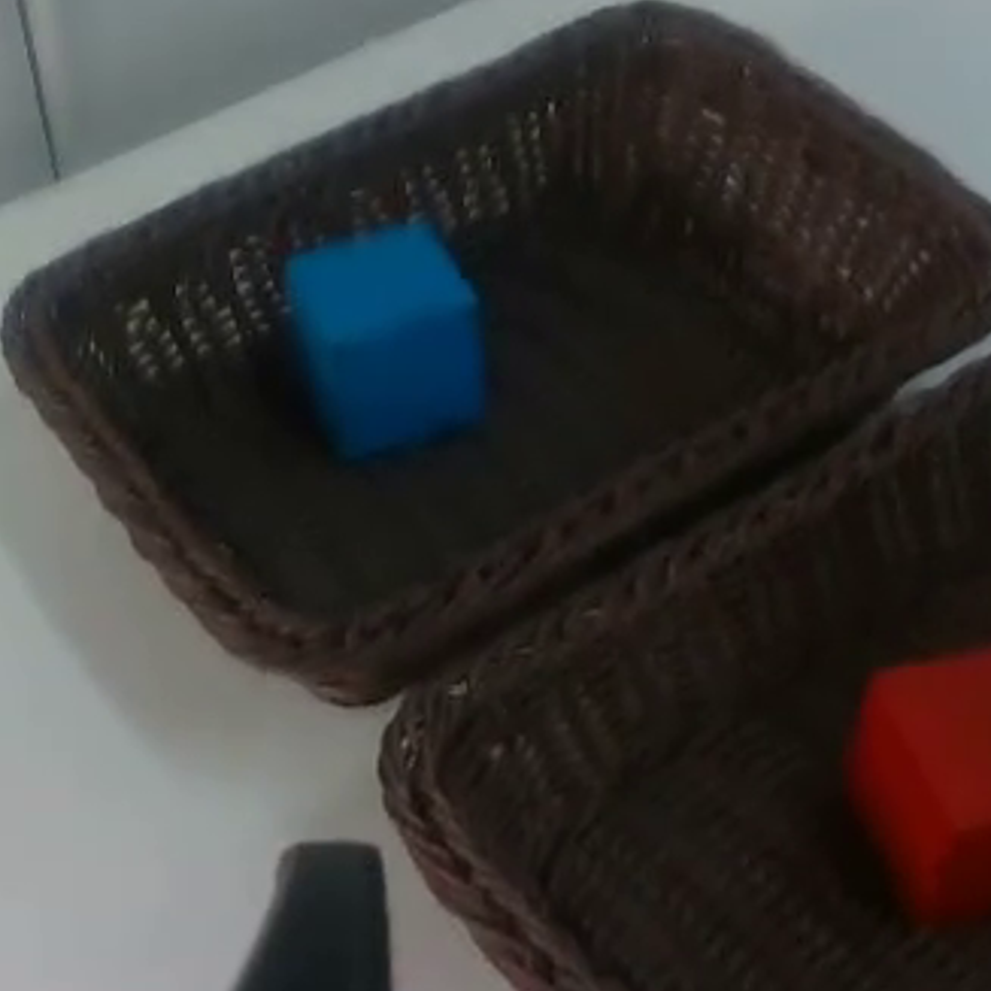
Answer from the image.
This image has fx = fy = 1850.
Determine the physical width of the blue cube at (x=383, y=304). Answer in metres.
0.057 m
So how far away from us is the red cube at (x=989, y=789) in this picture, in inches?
18.3 in
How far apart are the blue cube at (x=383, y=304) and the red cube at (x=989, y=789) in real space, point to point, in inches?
9.0 in
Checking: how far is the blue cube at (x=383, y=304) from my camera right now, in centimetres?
58.4 cm
